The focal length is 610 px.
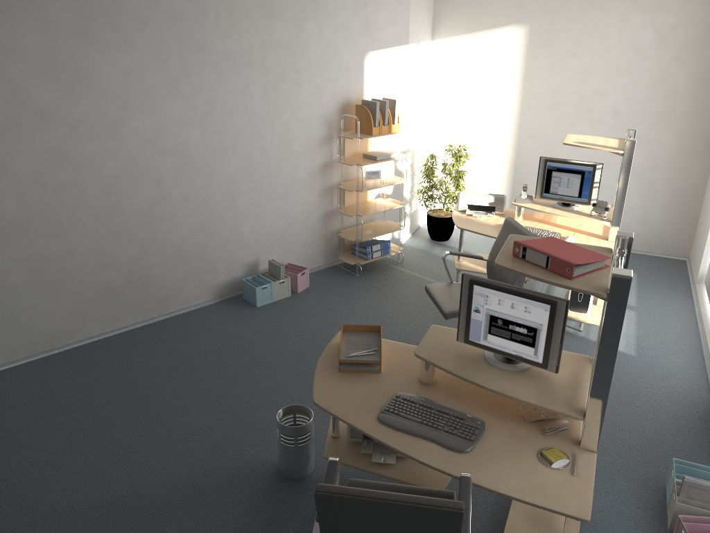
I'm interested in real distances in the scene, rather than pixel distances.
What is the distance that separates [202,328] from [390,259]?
2.25 metres

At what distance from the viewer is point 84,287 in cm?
479

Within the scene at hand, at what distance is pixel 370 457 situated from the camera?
10.8ft

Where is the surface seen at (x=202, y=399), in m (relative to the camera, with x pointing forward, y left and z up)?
(4.23, 1.05, -0.91)

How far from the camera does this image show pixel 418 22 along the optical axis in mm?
6341

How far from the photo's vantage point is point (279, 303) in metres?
5.59

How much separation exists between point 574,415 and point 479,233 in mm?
2729

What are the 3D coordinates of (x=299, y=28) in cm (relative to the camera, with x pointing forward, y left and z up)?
(532, 48, 206)

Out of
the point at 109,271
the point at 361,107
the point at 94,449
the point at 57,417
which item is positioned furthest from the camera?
the point at 361,107

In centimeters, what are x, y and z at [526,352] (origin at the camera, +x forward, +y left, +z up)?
(291, -81, -41)

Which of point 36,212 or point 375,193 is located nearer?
point 36,212

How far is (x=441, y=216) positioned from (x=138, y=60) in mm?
3664

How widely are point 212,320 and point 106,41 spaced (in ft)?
7.62

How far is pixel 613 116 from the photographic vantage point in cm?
641

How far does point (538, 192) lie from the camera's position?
5418 mm

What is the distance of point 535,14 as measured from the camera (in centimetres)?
636

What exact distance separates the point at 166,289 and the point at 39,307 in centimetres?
100

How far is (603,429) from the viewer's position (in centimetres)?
396

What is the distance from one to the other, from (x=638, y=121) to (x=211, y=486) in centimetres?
544

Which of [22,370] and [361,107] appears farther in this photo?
[361,107]

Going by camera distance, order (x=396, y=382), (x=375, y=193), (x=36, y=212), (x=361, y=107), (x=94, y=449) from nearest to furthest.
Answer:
(x=396, y=382)
(x=94, y=449)
(x=36, y=212)
(x=361, y=107)
(x=375, y=193)

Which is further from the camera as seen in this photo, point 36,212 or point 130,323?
point 130,323

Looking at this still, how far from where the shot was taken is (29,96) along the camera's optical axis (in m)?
4.15
